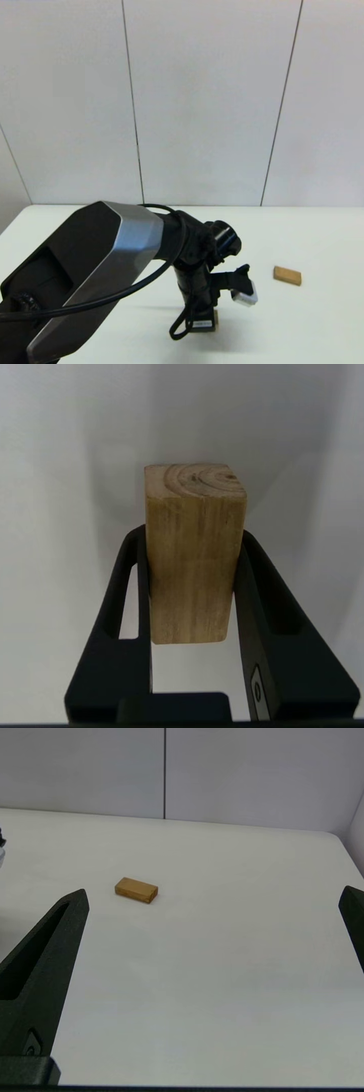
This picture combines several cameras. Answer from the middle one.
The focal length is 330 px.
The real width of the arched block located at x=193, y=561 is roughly 3 cm.
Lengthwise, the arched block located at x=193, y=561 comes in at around 6 cm.
